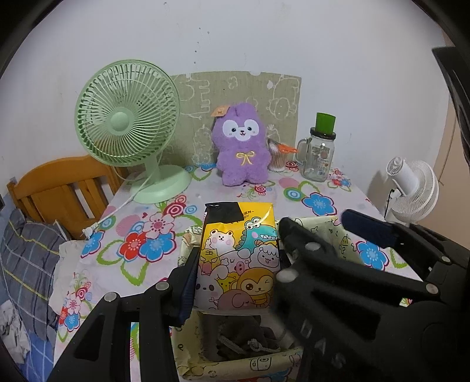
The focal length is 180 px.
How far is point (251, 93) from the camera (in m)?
0.432
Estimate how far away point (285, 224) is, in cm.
11.3
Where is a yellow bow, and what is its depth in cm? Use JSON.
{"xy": [250, 154], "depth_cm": 41.5}
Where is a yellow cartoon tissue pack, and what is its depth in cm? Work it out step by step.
Position in the image: (238, 260)
Endpoints: (200, 254), (279, 262)
Apparent span = √((279 - 200)² + (262 - 254)²) = 79 px
Real span ≈ 4.6 cm
Distance from the camera = focal length × real span / apparent span = 180 × 4.6 / 79 = 10.5 cm
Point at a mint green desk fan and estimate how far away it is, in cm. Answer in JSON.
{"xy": [128, 106], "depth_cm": 22.7}
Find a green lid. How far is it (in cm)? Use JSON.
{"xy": [325, 121], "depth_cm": 37.5}
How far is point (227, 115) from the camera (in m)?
0.418
